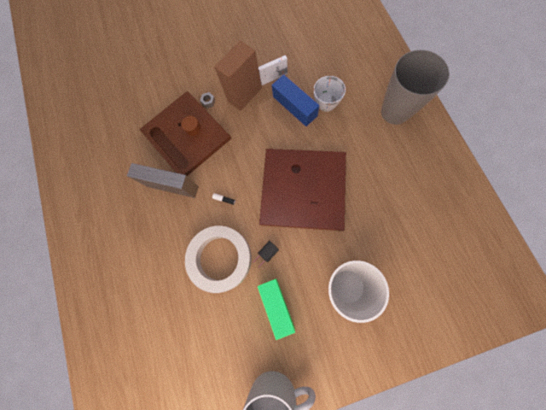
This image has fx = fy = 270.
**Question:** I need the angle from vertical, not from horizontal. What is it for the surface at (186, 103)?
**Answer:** 90°

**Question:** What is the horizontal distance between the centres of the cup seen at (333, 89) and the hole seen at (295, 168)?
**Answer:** 15.8 cm

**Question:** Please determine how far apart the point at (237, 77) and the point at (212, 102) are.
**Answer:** 10.1 cm

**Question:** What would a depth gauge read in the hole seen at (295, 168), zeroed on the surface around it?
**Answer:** 1.2 cm

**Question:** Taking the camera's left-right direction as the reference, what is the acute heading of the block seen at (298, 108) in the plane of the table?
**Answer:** 47°

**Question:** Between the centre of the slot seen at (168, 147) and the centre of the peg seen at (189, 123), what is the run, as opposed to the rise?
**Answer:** 6.2 cm

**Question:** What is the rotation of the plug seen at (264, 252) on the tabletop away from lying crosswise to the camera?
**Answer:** 47°

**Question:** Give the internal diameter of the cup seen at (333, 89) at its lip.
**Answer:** 5.6 cm

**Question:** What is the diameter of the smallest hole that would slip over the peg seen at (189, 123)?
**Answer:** 3.2 cm

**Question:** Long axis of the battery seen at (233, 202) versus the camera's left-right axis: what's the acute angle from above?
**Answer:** 18°

